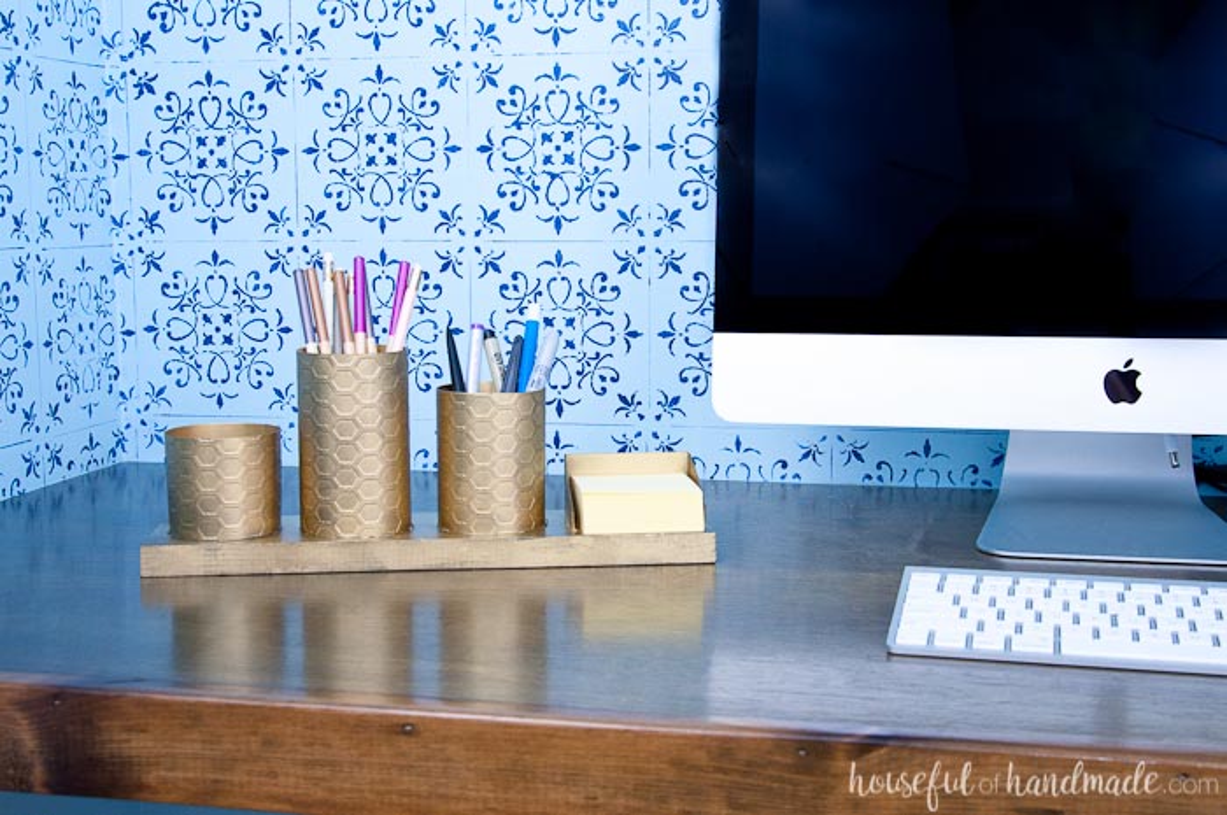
Measure the straight-line distance from the brass painted container at (x=353, y=446) to the white pen at (x=330, y=302). Use mm. Answer: approximately 86 mm
Camera-to-wooden base tray at (x=419, y=554) range in mm? Answer: approximately 1161 mm
Depth of the brass painted container at (x=353, y=446) from the viewer in mm? Answer: approximately 1162 mm
Please identify which of point (x=966, y=400) and point (x=449, y=212) is nearest the camera. Answer: point (x=966, y=400)
